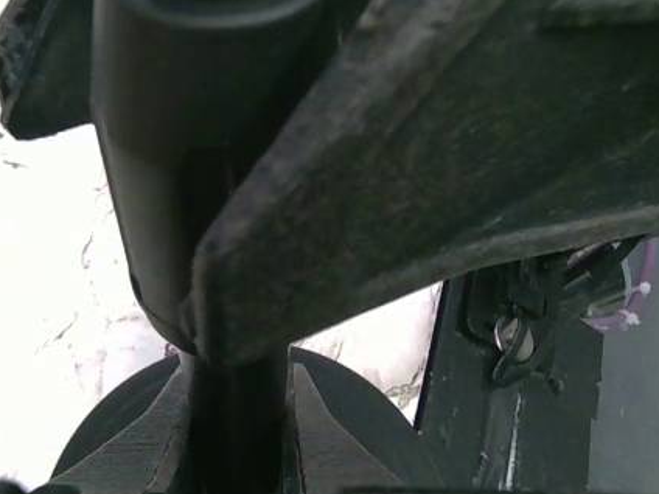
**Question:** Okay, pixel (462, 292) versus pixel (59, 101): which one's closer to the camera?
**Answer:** pixel (59, 101)

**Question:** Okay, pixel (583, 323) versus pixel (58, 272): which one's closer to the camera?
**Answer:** pixel (58, 272)

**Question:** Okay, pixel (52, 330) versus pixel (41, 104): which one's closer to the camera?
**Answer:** pixel (41, 104)

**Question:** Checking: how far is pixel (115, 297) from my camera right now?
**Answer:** 28.7 centimetres

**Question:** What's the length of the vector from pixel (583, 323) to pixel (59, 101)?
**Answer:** 42.2 centimetres

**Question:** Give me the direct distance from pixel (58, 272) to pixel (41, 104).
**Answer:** 23.0 centimetres

